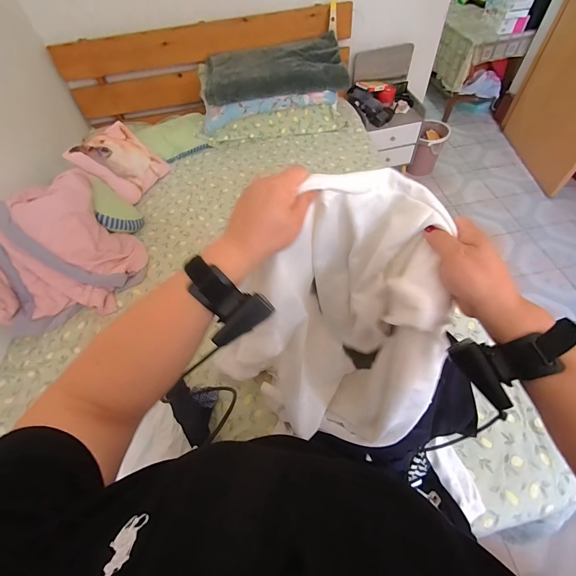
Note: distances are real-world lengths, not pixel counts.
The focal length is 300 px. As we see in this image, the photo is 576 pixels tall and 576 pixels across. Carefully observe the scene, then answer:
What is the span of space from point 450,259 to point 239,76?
1.375 metres

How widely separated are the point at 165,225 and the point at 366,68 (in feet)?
4.710

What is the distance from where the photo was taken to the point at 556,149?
1805 mm

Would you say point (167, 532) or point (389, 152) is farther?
point (389, 152)

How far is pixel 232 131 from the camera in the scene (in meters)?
1.462

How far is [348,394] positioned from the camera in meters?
0.645

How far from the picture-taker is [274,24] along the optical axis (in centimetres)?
147.5

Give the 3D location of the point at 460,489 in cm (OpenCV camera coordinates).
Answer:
(37.1, 43.4, 65.1)

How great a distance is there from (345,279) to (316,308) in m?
0.087

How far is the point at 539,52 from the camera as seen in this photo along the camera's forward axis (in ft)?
6.426

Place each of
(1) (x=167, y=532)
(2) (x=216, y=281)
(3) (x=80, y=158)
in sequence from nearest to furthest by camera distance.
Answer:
(1) (x=167, y=532)
(2) (x=216, y=281)
(3) (x=80, y=158)

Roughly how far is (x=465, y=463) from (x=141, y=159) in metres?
1.542

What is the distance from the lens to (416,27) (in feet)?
5.887

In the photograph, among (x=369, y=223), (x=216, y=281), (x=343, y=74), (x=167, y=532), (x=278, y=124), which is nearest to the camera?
(x=167, y=532)

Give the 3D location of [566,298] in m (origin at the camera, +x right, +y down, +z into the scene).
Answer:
(1.361, 0.053, 1.476)

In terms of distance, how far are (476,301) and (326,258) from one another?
0.203 meters

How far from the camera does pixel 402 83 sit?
177.3cm

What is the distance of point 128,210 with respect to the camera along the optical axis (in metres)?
1.233

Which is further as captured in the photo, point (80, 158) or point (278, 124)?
point (278, 124)

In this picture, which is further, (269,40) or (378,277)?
(269,40)

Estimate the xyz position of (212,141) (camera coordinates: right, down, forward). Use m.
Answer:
(-0.369, -0.722, 1.487)

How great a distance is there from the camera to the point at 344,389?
0.656m

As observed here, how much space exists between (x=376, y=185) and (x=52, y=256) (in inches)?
39.07
